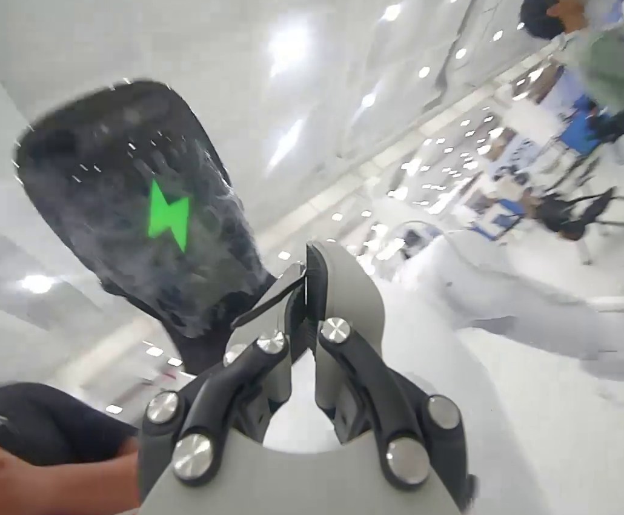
What is the depth value of the point at 467,259 (centimetres)? Use a full sentence.
The depth of the point at 467,259 is 33.9 cm.

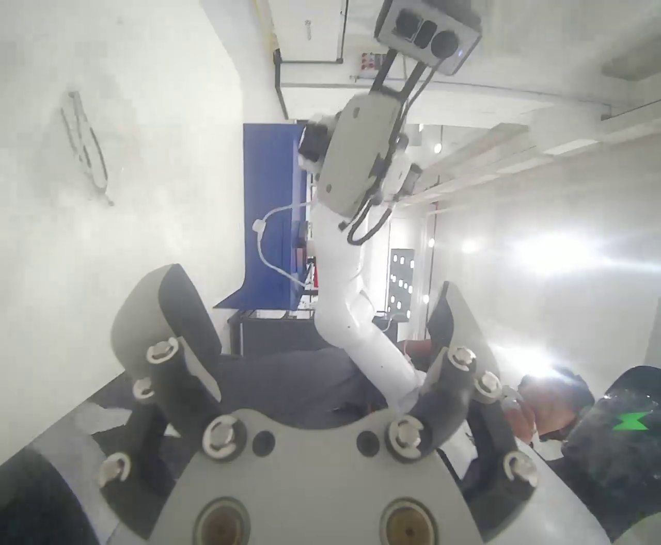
What is the depth value of the point at 96,197 (centimetres)? Use a full sentence.
The depth of the point at 96,197 is 25.1 cm.

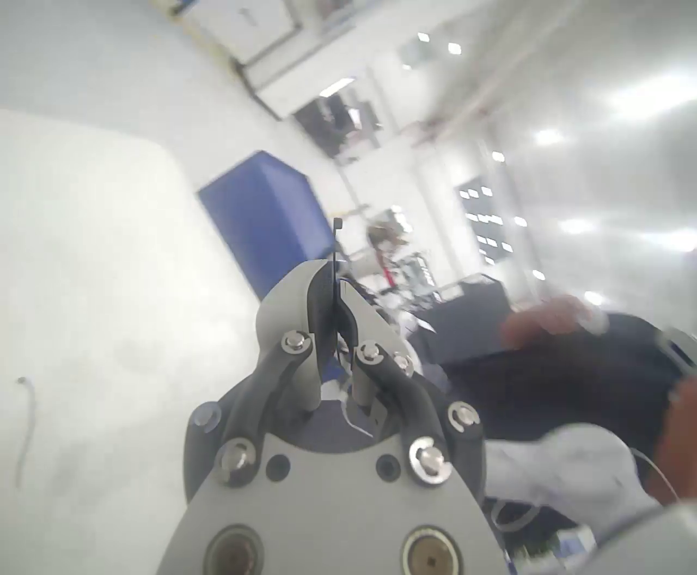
What is the depth value of the point at 612,167 (centimetres)? Use a full sentence.
The depth of the point at 612,167 is 396.9 cm.

